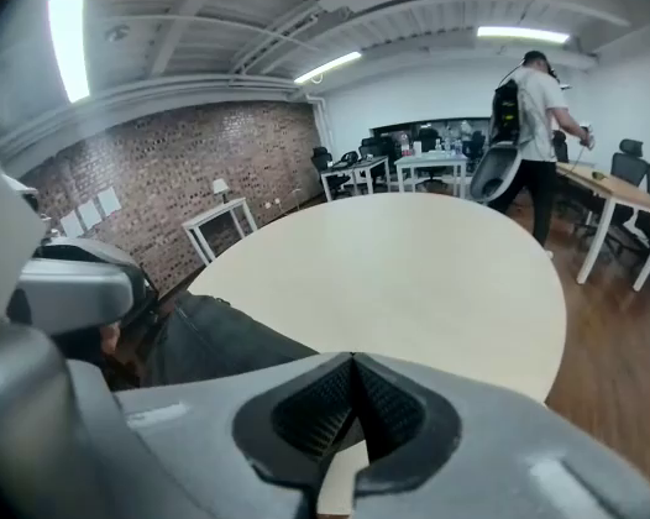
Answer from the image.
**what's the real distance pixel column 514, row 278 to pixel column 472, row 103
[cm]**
Roughly 419.2cm.

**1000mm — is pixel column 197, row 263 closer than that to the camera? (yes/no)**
No.

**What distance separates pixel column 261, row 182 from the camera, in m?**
Roughly 3.279m.

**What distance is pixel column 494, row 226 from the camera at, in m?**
Roughly 0.370m.

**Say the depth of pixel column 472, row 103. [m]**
Roughly 2.136m.

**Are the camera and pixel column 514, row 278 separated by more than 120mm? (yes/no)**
Yes.

